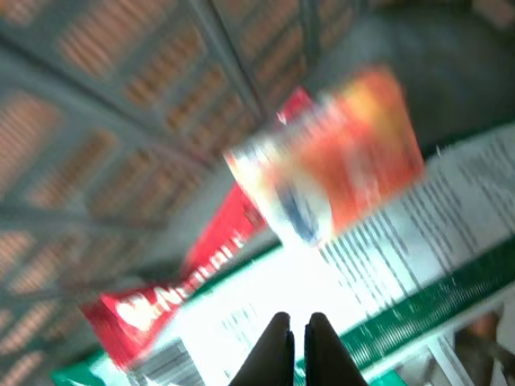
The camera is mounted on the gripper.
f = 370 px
Which way should I push the red wrapper at (x=186, y=276) to get it farther from the green-and-white package at (x=473, y=214): right or left, from the camera's view? Return JSON.
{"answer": "left"}
Which direction, right or left as seen by the camera, moves the green-and-white package at (x=473, y=214) horizontally farther from the red wrapper at (x=186, y=276)? Return JSON.
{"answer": "right"}
